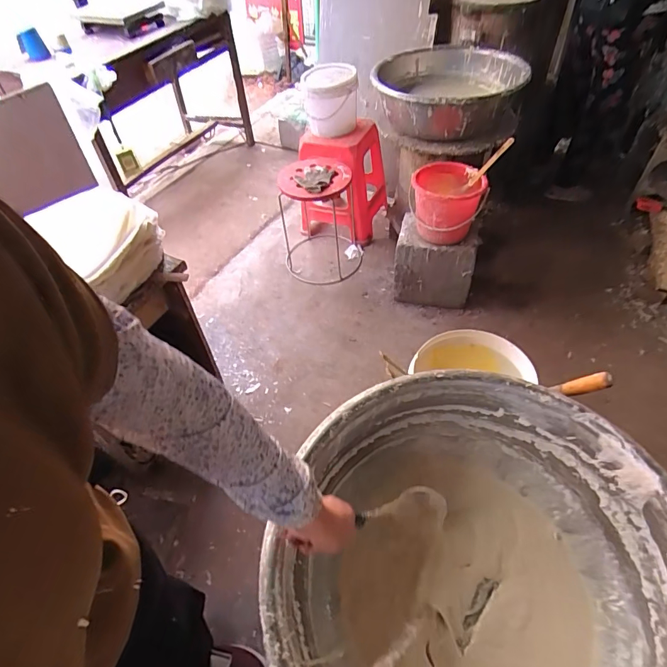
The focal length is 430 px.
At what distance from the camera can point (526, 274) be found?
1.896 metres

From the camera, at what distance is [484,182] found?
4.923 ft

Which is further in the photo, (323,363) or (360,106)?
(360,106)

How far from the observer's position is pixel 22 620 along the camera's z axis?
8.79 inches

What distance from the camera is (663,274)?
1639mm

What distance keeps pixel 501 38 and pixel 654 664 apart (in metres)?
2.279

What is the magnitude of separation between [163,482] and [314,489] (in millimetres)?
1037

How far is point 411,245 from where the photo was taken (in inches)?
62.62

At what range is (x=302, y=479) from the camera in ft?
1.624

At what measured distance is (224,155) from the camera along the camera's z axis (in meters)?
2.615

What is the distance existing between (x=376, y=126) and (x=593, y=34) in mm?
1148

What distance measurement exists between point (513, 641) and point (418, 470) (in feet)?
0.946

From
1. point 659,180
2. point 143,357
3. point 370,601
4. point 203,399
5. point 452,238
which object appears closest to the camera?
point 143,357

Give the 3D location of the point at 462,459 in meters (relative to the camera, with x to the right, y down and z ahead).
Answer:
(0.241, 0.235, 0.795)

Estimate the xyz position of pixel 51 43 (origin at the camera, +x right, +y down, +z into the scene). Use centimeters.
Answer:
(-116.1, -119.7, 175.2)

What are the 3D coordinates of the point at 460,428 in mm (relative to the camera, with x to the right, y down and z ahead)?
(239, 180, 801)

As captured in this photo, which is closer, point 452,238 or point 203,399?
point 203,399

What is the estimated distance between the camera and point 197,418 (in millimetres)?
402

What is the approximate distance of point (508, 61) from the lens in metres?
1.781

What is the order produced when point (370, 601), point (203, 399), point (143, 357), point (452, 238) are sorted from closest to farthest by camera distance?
point (143, 357) < point (203, 399) < point (370, 601) < point (452, 238)

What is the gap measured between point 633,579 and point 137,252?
1147 millimetres

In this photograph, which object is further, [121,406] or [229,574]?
[229,574]

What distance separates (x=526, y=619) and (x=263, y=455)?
0.519 metres
